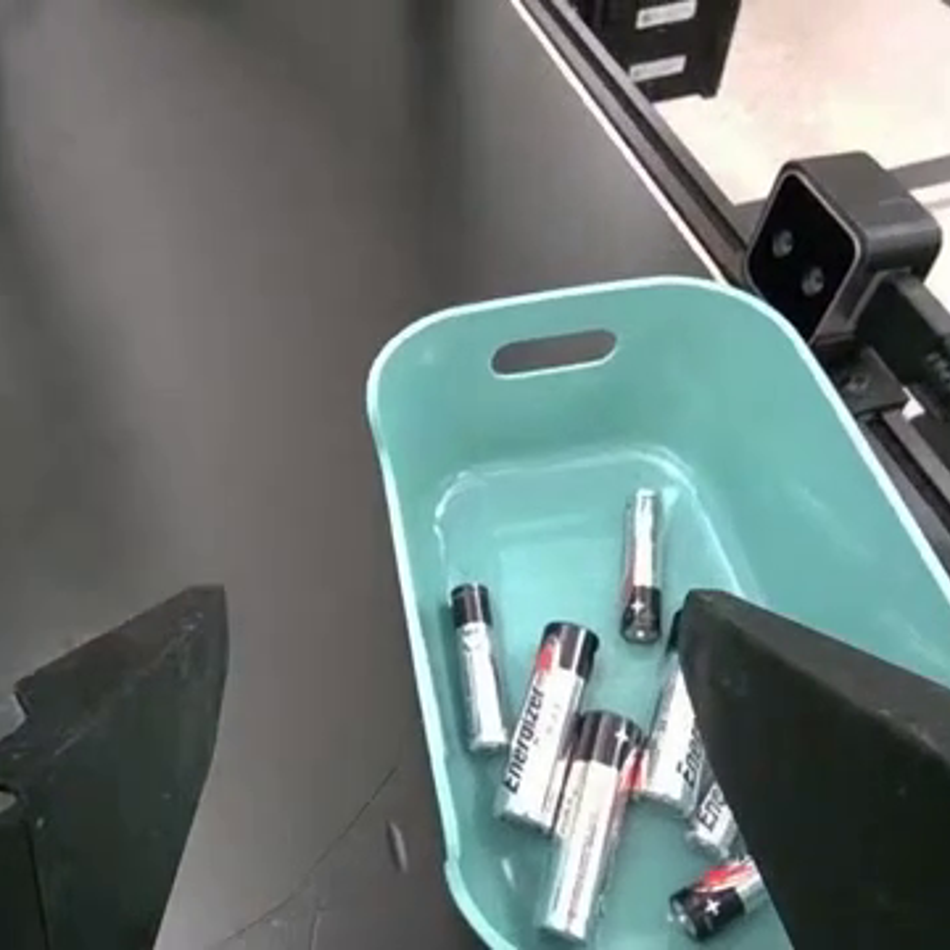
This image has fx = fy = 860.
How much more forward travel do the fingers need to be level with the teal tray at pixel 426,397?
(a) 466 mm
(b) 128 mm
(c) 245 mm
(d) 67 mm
(b)
